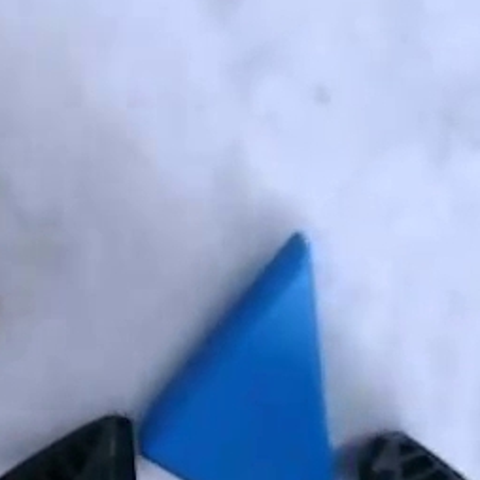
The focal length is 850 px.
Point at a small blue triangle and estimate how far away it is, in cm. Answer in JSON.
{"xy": [235, 424], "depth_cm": 11.4}
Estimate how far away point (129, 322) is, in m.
0.112
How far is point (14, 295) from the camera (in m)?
0.110
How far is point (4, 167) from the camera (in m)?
0.103
